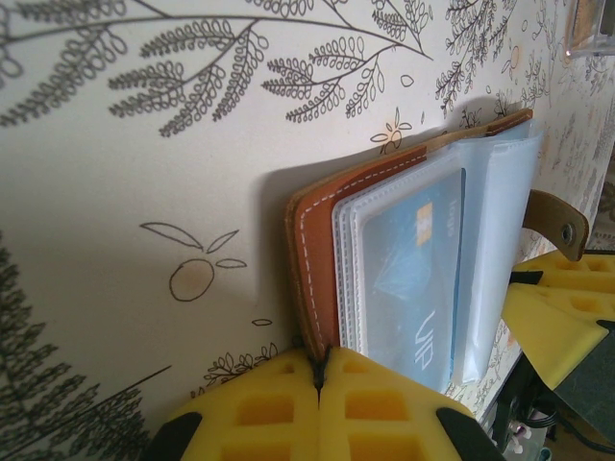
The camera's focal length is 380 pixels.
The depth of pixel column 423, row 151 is 104 millimeters.
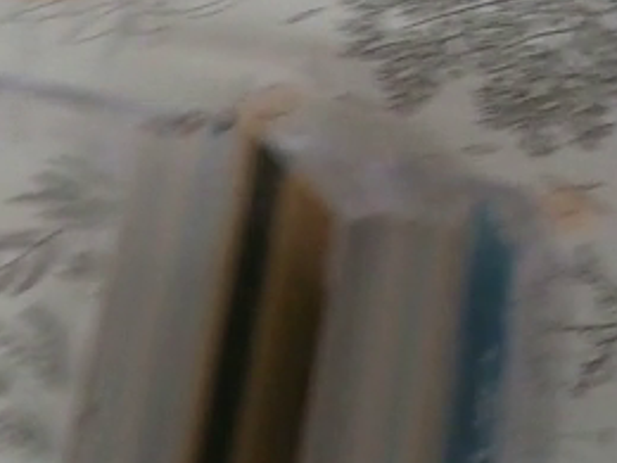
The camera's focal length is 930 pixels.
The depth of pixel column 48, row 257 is 218 millimeters.
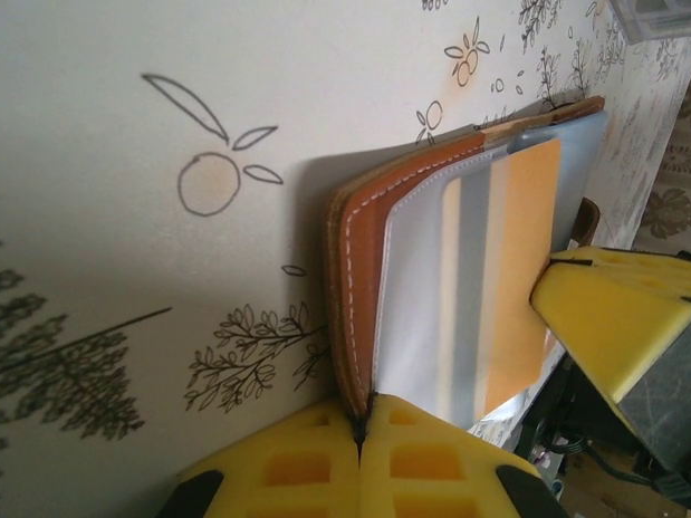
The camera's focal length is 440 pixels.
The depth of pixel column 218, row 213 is 55 millimeters.
